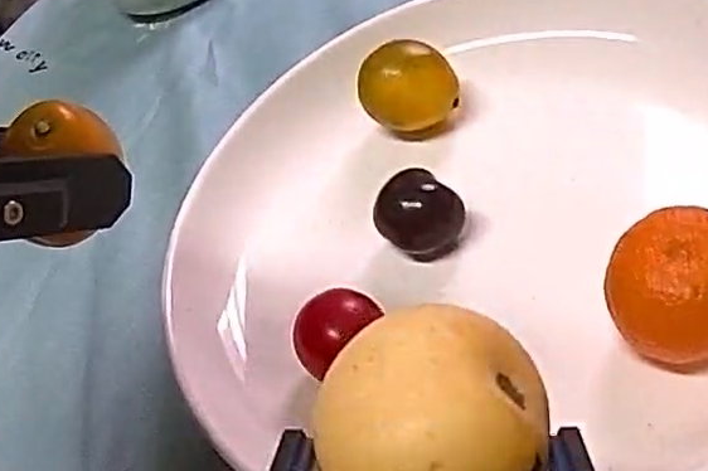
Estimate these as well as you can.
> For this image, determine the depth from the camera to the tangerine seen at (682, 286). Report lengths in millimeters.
208 mm
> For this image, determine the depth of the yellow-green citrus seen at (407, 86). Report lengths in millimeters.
306 mm
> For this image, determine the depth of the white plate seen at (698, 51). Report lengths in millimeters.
292 mm
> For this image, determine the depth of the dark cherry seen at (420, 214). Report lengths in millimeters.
271 mm
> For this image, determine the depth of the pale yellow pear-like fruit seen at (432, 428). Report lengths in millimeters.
107 mm
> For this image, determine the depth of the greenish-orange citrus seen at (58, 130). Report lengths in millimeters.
178 mm
